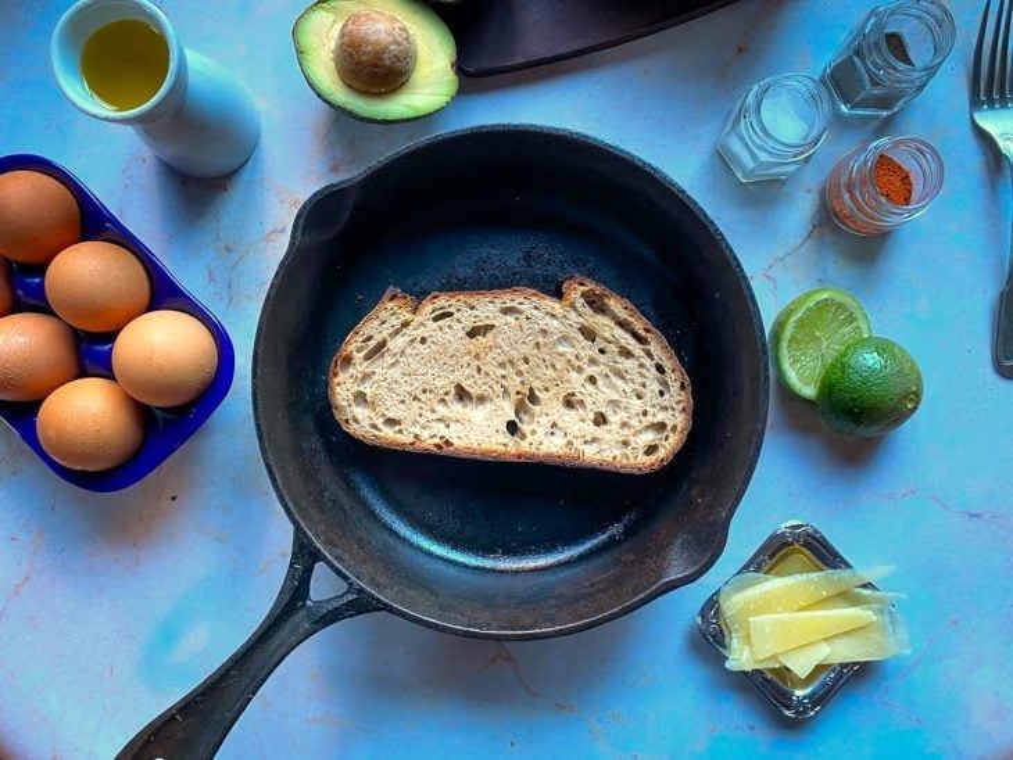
distance from camera to the cast iron skillet: 60 centimetres
distance from camera to the glass salt shaker at (776, 126): 60 centimetres
distance from camera to the square glass dish at (787, 562): 59 centimetres
distance from camera to the small glass spice jar at (884, 185): 58 centimetres
